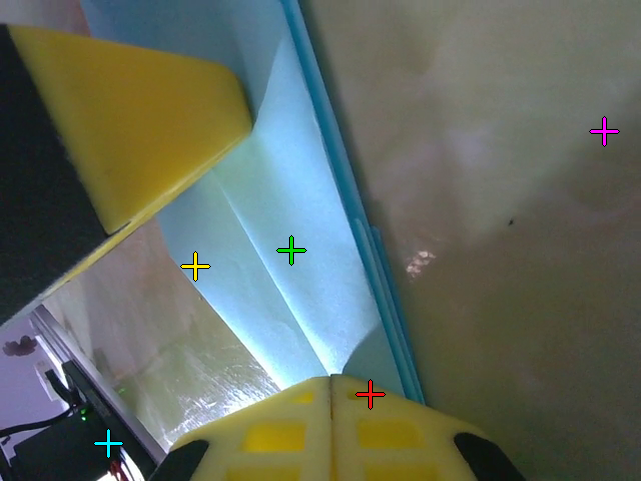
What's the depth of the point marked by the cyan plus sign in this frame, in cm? It's 33.0 cm away.
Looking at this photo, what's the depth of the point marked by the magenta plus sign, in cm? I'd estimate 4.7 cm.
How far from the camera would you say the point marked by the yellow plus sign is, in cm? About 13.4 cm.
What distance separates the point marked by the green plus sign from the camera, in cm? Somewhere near 9.4 cm.
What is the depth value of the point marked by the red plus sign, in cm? Close to 7.9 cm.
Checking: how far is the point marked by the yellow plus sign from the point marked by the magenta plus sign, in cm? About 11.9 cm.
